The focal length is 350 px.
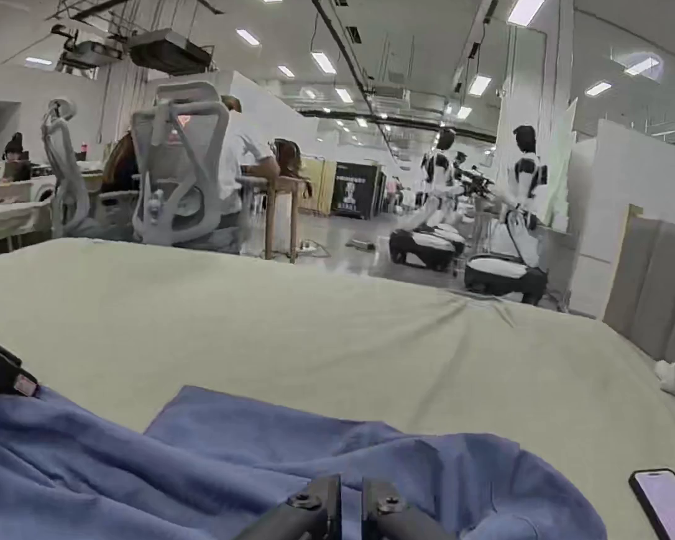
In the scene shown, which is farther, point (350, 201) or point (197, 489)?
point (350, 201)

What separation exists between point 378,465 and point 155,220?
1.41m

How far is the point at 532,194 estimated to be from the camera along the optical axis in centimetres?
261.1

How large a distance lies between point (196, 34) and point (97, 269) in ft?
25.19

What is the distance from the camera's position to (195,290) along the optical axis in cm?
70.3

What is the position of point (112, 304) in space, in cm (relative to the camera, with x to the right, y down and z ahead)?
(-41.8, 4.9, 57.2)

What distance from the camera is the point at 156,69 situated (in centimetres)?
601.2

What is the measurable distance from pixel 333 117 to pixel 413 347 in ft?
25.64

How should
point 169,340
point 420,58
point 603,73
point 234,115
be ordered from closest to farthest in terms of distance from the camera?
point 169,340
point 234,115
point 603,73
point 420,58

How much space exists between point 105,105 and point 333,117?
16.287 ft

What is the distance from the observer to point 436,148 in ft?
11.84

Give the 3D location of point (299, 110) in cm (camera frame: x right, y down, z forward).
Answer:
(-89.9, -369.2, 771.9)

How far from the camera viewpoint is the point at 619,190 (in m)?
2.28

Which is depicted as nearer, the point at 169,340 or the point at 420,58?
the point at 169,340

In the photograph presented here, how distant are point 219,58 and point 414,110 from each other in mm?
4432

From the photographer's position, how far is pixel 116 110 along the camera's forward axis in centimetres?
619.4

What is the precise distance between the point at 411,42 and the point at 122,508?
28.390 feet

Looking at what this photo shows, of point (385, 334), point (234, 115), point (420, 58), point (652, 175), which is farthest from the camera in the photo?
point (420, 58)

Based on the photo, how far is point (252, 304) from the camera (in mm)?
655

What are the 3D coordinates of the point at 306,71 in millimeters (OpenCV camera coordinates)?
(-732, -4529, 7329)

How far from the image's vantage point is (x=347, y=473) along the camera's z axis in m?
0.23

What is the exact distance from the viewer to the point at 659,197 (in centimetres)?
212.5
